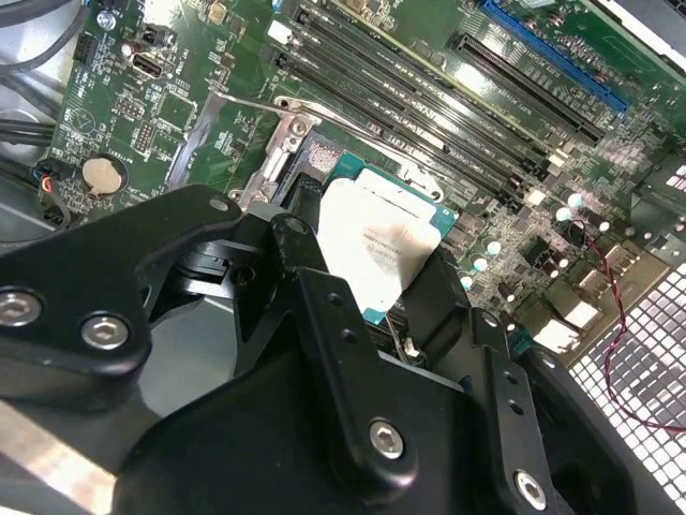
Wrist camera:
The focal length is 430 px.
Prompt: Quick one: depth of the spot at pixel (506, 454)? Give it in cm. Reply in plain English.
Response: It's roughly 7.4 centimeters from the lens.

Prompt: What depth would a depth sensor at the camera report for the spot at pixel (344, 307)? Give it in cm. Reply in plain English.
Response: Estimated at 8.9 centimeters.

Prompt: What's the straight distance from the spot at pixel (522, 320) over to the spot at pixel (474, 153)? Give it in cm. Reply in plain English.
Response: That's roughly 10.9 centimeters.

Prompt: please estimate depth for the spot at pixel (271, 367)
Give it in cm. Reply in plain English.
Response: Roughly 7.7 centimeters.

